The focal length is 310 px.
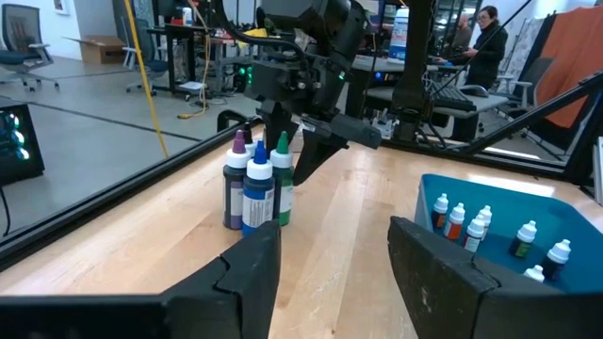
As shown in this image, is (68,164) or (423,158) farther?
(68,164)

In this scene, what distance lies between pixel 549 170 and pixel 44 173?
2533mm

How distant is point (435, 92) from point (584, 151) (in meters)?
0.375

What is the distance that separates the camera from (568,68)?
337.4 centimetres

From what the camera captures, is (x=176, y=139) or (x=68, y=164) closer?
(x=68, y=164)

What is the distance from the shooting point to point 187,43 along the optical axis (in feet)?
11.711

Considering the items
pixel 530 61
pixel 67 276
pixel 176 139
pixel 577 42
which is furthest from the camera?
pixel 530 61

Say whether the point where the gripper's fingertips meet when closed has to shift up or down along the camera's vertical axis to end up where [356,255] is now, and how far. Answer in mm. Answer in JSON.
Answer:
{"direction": "down", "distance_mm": 77}

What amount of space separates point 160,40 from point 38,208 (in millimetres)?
2737

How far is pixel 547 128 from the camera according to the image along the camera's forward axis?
3488 mm

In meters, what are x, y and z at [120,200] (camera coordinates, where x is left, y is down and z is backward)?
(0.241, 0.036, -0.396)

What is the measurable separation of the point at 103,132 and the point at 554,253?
313.4cm

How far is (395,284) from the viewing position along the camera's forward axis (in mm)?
313

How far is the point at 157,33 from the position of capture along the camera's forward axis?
348.7 centimetres

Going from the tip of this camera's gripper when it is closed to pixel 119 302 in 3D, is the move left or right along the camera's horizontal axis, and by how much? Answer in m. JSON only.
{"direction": "left", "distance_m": 0.032}

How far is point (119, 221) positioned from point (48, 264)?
0.079 meters

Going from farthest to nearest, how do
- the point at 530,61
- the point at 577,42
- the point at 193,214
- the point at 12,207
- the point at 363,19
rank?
1. the point at 530,61
2. the point at 577,42
3. the point at 12,207
4. the point at 193,214
5. the point at 363,19

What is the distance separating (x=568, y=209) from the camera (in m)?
0.366

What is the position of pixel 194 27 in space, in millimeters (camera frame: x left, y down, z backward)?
(1261, -1670, -3492)

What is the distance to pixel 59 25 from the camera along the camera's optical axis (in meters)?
4.821

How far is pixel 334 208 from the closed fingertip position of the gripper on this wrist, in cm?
33.3

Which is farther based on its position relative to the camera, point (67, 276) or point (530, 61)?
point (530, 61)

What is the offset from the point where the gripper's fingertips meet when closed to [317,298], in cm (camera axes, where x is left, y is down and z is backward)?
(-0.3, 10.0, -17.8)

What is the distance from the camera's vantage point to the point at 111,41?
4.994 m

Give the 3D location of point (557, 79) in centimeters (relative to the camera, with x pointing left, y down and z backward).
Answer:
(-288.7, -106.1, -343.8)

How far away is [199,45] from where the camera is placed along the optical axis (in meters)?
3.696

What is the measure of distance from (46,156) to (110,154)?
0.398 metres
